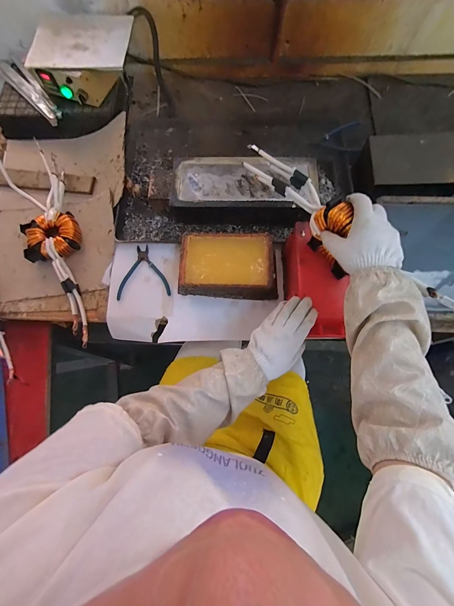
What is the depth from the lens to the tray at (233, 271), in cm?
64.1
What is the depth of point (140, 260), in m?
0.67
